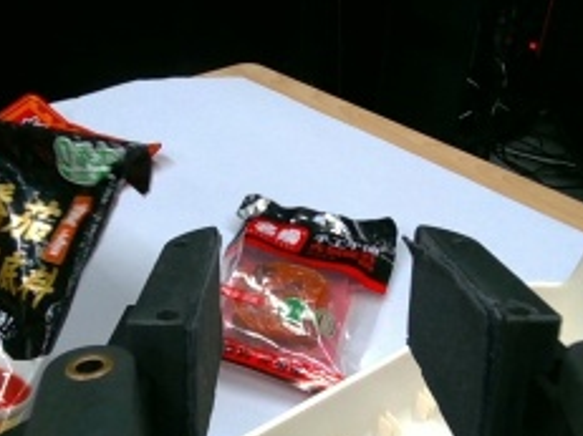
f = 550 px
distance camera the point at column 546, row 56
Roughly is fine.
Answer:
Maybe 77 inches.
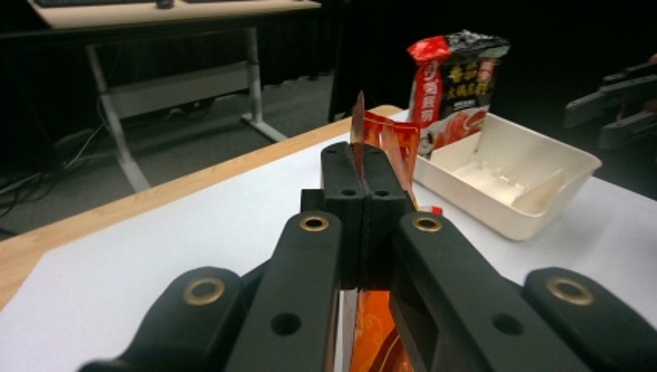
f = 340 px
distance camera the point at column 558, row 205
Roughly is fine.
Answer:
Maybe 17 inches.
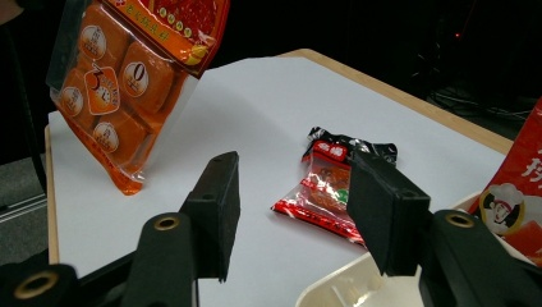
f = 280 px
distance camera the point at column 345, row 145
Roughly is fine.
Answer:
Maybe 15 inches.
